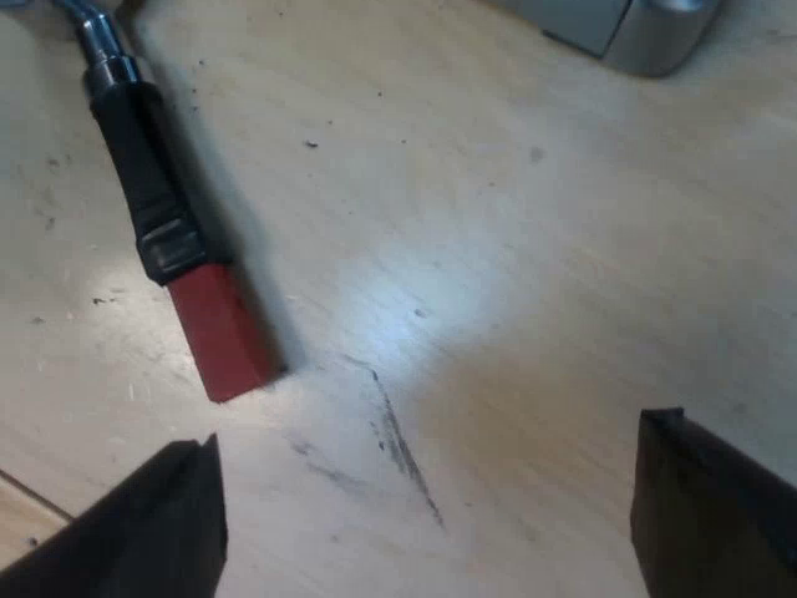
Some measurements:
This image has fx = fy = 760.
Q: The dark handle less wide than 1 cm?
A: no
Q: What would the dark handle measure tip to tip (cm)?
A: 7.1 cm
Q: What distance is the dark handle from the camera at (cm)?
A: 27.2 cm
